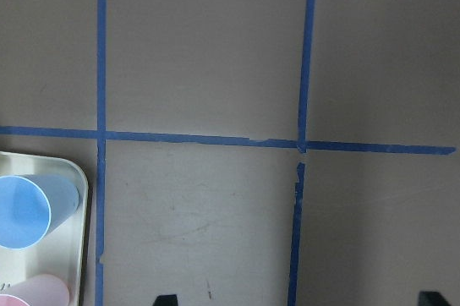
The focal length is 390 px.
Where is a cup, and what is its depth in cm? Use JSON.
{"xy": [32, 204], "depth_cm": 45.8}
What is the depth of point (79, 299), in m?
0.491
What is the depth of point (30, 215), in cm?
45.5
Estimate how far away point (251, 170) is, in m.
0.474
